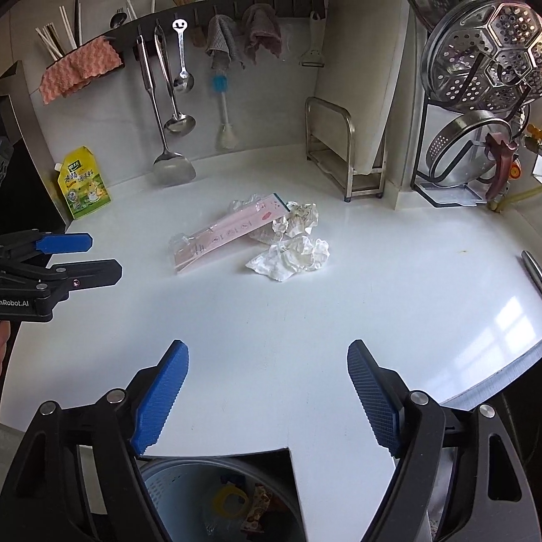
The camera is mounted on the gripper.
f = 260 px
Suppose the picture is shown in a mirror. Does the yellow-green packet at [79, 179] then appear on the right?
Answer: yes
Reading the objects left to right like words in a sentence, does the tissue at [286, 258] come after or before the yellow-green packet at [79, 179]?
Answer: after
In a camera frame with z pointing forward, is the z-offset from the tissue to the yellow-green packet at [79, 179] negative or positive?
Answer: positive
